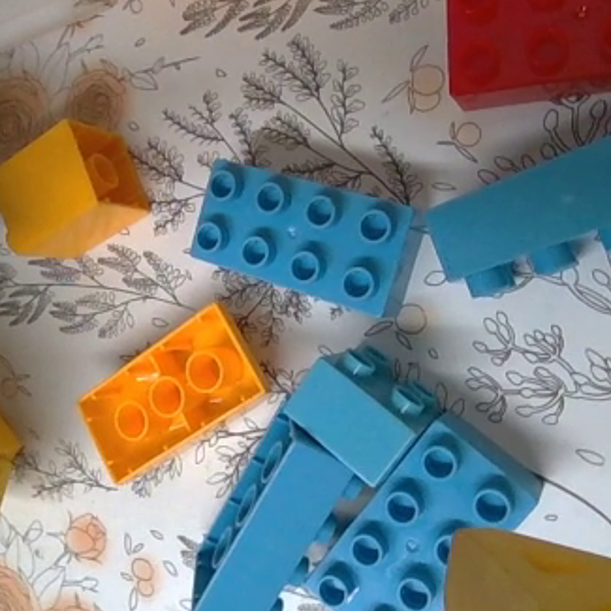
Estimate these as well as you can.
If this picture were projected onto a screen, which side would the orange lego seen at (172, 390) be on for the audience in front: right or left?
Answer: left
Of the orange lego seen at (172, 390) or the red lego seen at (591, 15), which one would someone be wrong to call the one on the right in this photo?
Answer: the orange lego
If you swept your eyes down from the top edge of the picture, which of the red lego seen at (591, 15) or the orange lego seen at (172, 390) would you come to first?
Answer: the red lego
